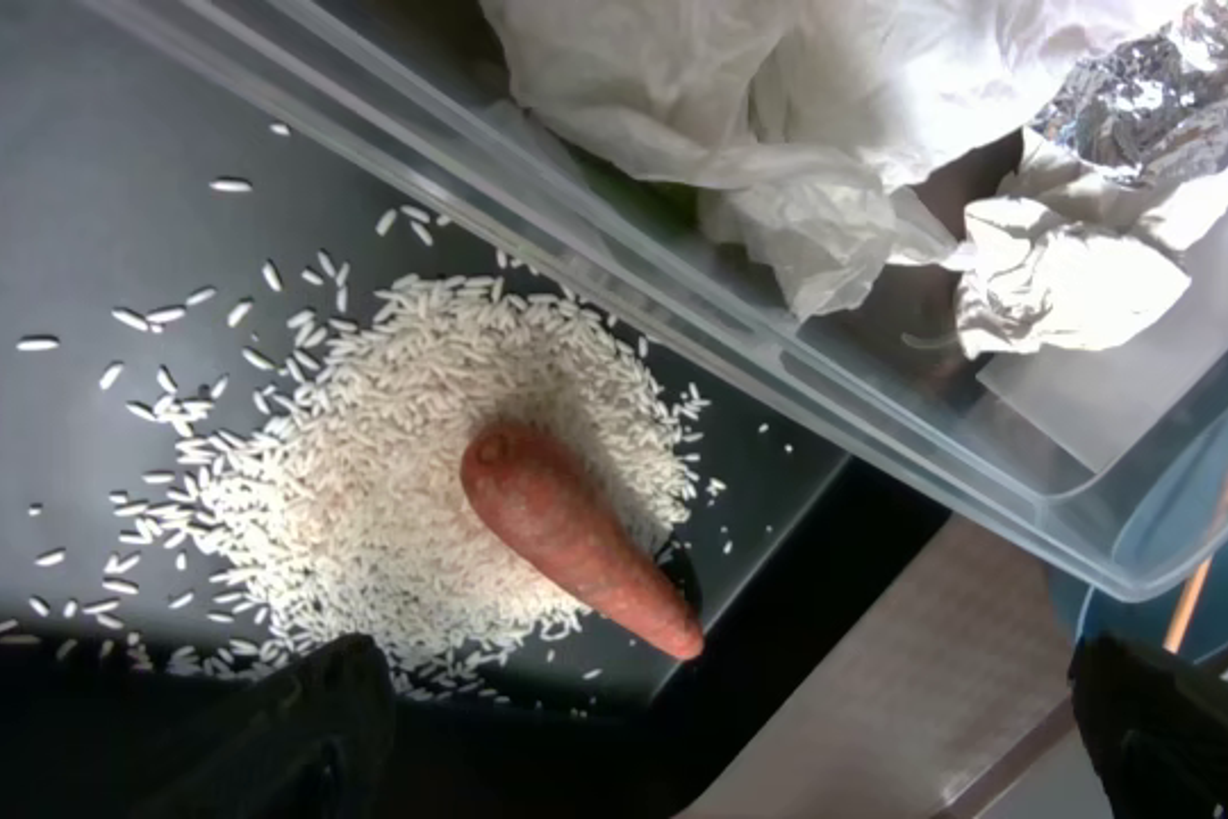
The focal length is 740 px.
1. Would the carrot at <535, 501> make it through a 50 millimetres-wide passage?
Yes.
